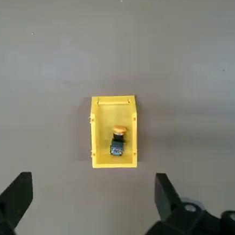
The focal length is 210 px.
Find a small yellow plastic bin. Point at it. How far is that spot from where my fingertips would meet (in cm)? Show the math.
Where the fingertips would meet: pixel (94, 176), depth ≈ 15.6 cm
Small yellow plastic bin: pixel (114, 162), depth ≈ 55.5 cm
Ahead = object depth - fingertip depth = 55.5 - 15.6 = 39.9 cm
Right of the fingertips ≈ 3.1 cm
Down from the fingertips ≈ 9.2 cm
Total distance = sqrt(ahead^2 + right^2 + down^2) = sqrt(39.9^2 + 3.1^2 + 9.2^2) = 41.1 cm
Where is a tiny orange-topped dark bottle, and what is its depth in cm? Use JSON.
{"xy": [117, 140], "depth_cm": 58.3}
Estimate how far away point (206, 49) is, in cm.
57.0
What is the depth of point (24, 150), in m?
0.617
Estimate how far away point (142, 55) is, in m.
0.576
